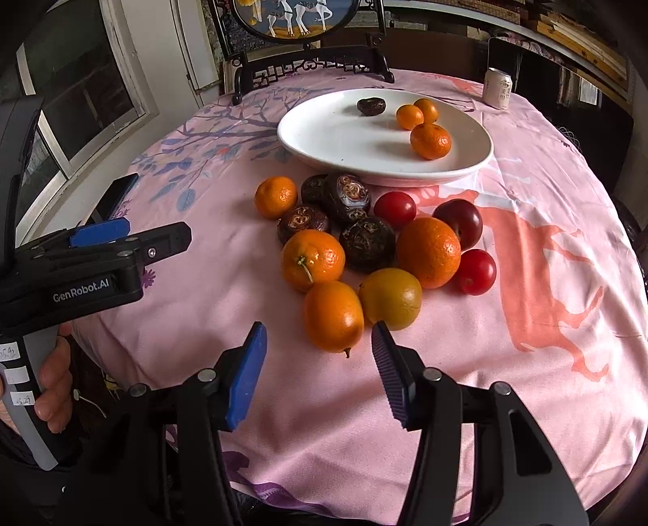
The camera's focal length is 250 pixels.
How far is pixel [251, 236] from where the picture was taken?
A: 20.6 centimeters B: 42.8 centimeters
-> A: 20.6 centimeters
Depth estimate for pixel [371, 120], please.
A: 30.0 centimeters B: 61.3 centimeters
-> A: 30.0 centimeters
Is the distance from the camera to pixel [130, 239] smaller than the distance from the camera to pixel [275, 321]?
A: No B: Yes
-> B: Yes
